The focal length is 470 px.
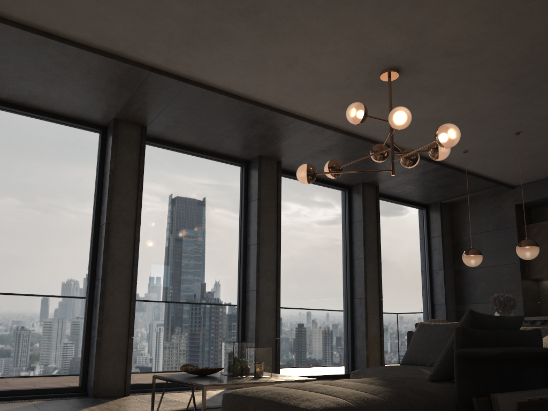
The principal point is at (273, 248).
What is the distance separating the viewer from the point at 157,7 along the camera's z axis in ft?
11.7

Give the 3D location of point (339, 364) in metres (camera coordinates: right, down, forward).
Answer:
(0.96, 1.71, 6.98)

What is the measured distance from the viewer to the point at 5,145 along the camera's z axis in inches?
193

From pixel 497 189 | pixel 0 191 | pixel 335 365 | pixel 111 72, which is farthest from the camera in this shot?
pixel 497 189

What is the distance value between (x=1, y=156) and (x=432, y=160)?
5.29 m

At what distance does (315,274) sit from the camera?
698cm

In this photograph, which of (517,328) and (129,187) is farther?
(129,187)

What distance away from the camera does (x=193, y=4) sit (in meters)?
3.52

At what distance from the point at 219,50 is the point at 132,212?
2094mm

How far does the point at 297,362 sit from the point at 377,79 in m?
3.85

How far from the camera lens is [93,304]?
5114mm

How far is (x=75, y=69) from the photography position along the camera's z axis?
14.2 feet

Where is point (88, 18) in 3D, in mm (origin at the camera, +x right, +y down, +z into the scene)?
(-1455, -1799, 3699)

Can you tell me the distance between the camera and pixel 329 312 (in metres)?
7.03

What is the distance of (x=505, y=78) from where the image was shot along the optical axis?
14.7 ft

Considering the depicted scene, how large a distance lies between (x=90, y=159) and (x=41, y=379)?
7.97 feet

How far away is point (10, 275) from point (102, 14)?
2698mm

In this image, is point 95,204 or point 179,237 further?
point 179,237

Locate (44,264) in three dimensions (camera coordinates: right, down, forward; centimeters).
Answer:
(-240, 16, 495)

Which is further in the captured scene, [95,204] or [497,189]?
[497,189]

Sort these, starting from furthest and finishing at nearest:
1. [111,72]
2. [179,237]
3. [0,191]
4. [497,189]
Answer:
1. [497,189]
2. [179,237]
3. [0,191]
4. [111,72]

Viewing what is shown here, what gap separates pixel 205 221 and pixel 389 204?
11.6 ft

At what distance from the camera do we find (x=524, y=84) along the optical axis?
15.0 feet
